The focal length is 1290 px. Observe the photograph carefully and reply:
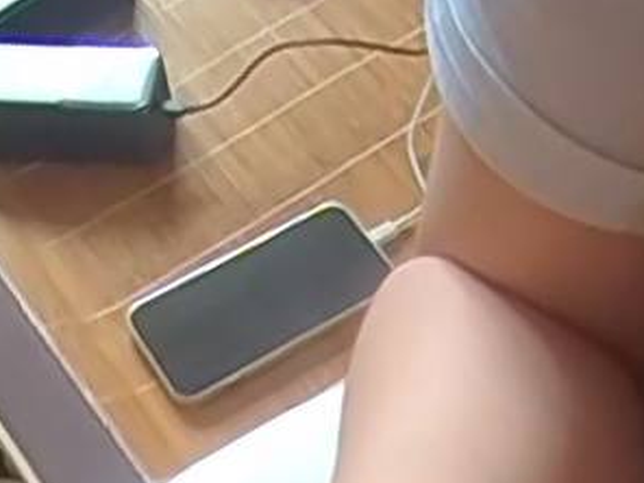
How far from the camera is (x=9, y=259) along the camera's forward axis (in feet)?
2.44

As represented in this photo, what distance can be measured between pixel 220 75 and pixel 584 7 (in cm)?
53.3

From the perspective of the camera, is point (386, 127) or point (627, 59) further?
point (386, 127)

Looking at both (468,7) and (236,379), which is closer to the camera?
(468,7)

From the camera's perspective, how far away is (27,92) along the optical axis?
808mm

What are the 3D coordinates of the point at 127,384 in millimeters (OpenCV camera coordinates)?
(-107, 78, 709)

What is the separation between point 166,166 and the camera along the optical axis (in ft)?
2.64

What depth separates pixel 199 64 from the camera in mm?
841

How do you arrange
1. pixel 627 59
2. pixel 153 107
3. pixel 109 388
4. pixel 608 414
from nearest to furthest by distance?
pixel 627 59 → pixel 608 414 → pixel 109 388 → pixel 153 107

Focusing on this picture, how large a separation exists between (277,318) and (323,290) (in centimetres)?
3.2

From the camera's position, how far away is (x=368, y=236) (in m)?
0.76

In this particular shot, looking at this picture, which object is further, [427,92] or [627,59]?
[427,92]

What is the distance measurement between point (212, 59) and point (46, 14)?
4.40 inches

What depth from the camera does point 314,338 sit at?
0.72 m

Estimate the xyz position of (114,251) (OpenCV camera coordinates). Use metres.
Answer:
(-0.121, 0.006, 0.759)

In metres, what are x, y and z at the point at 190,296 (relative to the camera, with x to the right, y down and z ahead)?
(-0.075, 0.032, 0.740)

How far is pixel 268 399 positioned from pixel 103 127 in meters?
0.22

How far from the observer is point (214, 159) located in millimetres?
802

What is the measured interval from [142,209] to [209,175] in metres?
0.05

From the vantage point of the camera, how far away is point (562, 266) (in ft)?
1.27

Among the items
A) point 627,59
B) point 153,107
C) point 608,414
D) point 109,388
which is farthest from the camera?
point 153,107

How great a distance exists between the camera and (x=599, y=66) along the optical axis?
32.0cm
